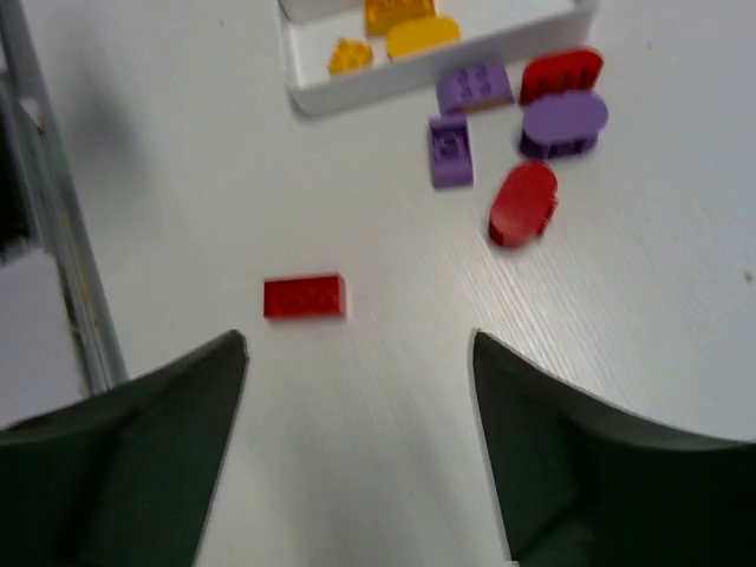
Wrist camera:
Operator: If someone looked at this image through the back of the sheet, on which side of the red rectangular lego located at <313, 295> would they see the plain purple lego located at <447, 141>, right or left?
Robot: left
Operator: Hauling the red rectangular lego located at <313, 295> over to the plain purple lego located at <447, 141>, which side of the red rectangular lego located at <313, 295> is the leading side, right or left?
Robot: right
